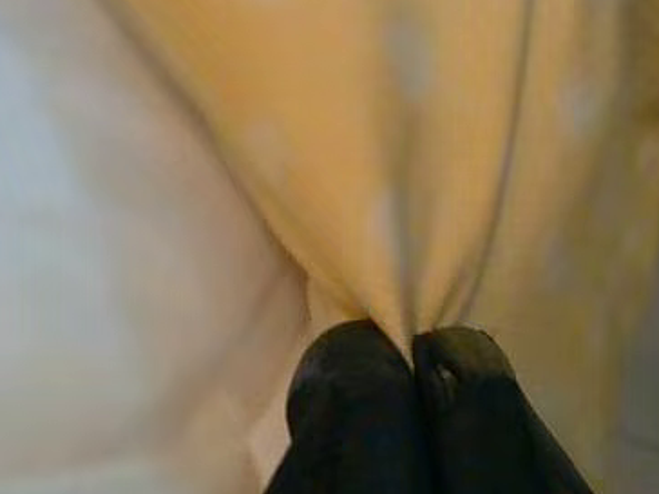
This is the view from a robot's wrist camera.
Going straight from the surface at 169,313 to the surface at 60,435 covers 3.0 centimeters.
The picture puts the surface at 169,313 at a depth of 14.5 centimeters.
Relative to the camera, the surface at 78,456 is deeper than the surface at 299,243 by 3.4 centimeters.
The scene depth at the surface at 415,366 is 8.4 centimeters.
